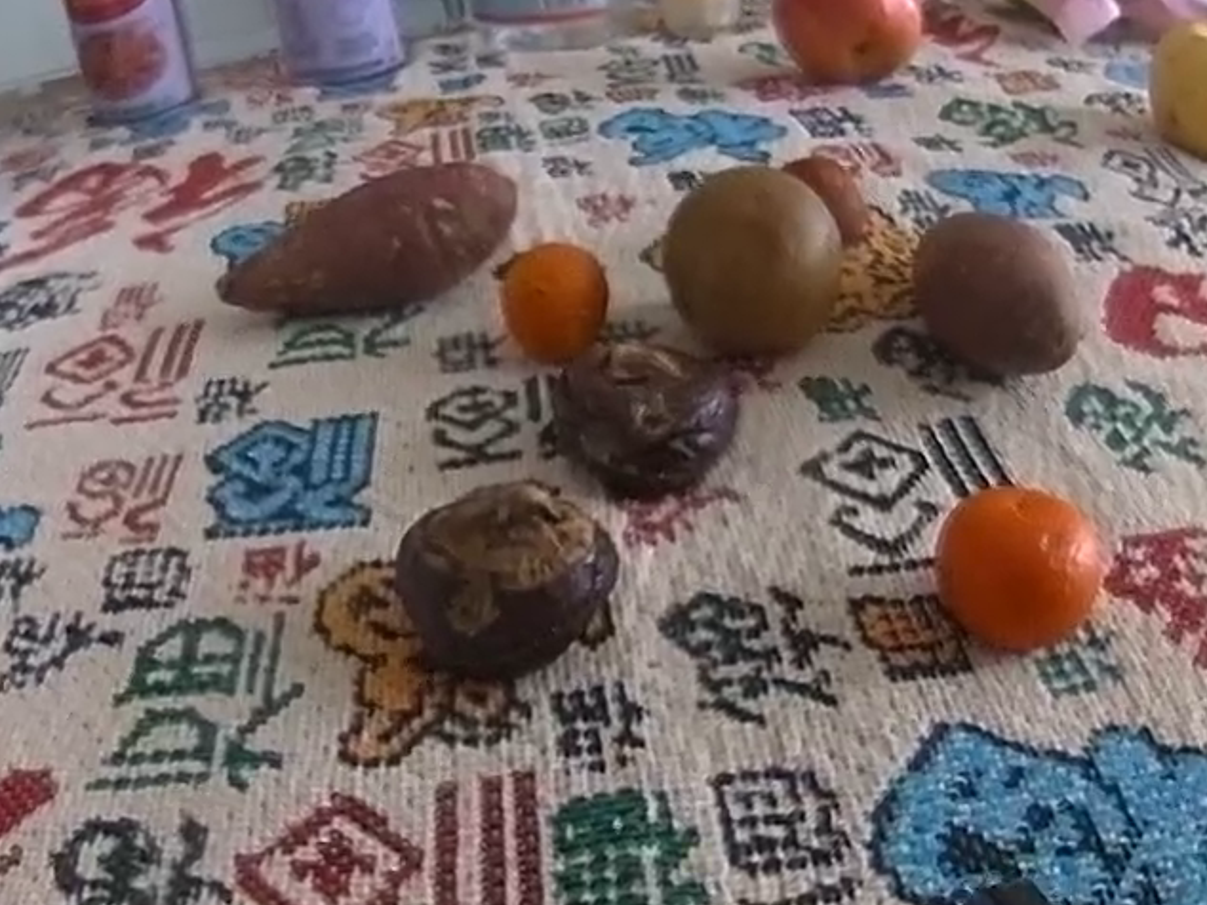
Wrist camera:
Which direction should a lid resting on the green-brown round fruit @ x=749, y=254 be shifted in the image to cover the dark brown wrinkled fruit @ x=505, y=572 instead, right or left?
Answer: Left.
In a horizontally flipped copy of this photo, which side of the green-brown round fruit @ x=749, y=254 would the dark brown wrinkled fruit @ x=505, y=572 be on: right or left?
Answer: Right.
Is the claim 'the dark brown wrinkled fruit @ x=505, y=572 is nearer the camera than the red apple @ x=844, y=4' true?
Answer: Yes.
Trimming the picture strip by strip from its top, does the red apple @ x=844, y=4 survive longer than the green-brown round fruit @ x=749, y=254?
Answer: No.
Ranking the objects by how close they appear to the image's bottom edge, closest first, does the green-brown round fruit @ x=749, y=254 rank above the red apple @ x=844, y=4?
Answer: Yes.
